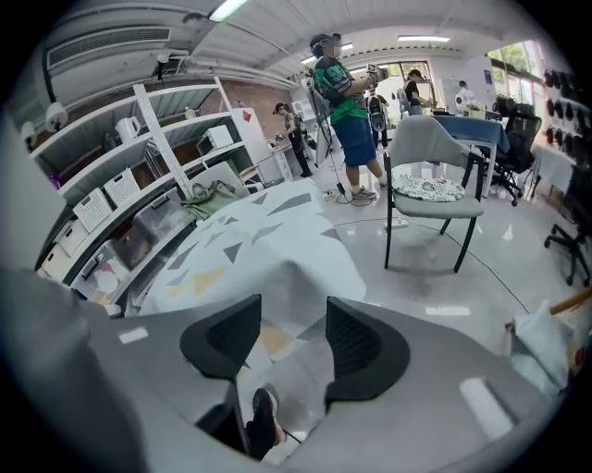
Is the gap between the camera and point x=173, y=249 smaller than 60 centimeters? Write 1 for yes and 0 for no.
0
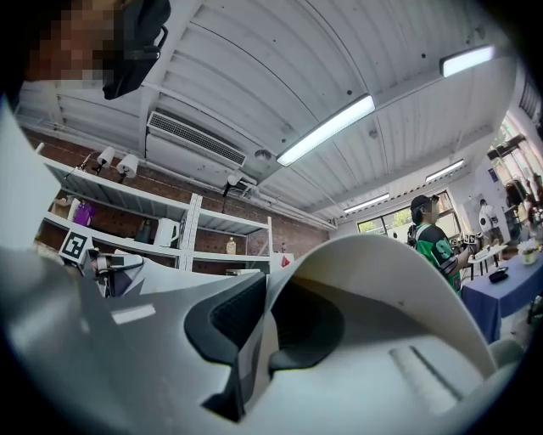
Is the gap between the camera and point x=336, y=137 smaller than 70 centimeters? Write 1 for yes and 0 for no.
0
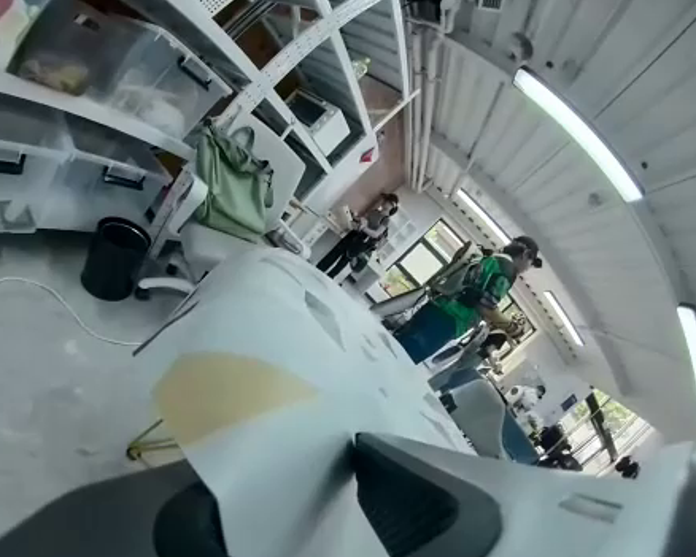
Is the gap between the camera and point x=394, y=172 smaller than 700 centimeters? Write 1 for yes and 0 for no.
1
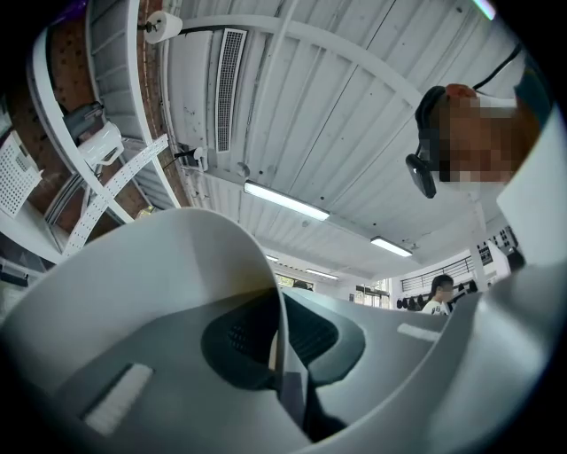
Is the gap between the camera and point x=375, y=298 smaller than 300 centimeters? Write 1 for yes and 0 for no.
0
